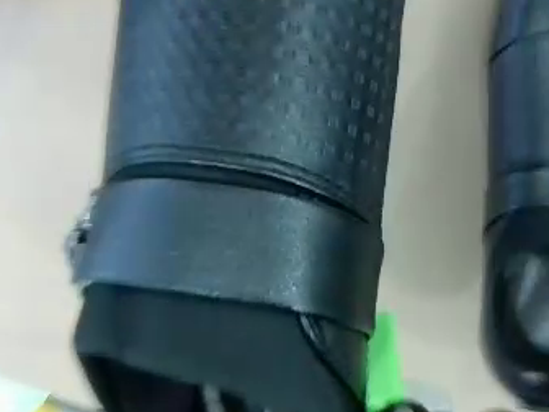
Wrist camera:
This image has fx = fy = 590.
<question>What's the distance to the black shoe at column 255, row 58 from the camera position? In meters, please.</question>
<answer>The camera is separated from the black shoe at column 255, row 58 by 0.109 meters.</answer>
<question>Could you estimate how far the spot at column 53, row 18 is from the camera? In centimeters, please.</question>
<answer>The spot at column 53, row 18 appears at a camera distance of 42.7 centimeters.</answer>
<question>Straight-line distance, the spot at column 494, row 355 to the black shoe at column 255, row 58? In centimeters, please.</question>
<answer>From the spot at column 494, row 355 to the black shoe at column 255, row 58 it is 24.8 centimeters.</answer>
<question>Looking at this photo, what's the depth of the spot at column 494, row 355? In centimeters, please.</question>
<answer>In this image, the depth of the spot at column 494, row 355 is roughly 29.6 centimeters.</answer>
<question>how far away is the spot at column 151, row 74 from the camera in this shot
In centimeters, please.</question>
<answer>The spot at column 151, row 74 sits 11.4 centimeters from the camera.</answer>
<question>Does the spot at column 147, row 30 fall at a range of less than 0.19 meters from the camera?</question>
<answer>yes</answer>
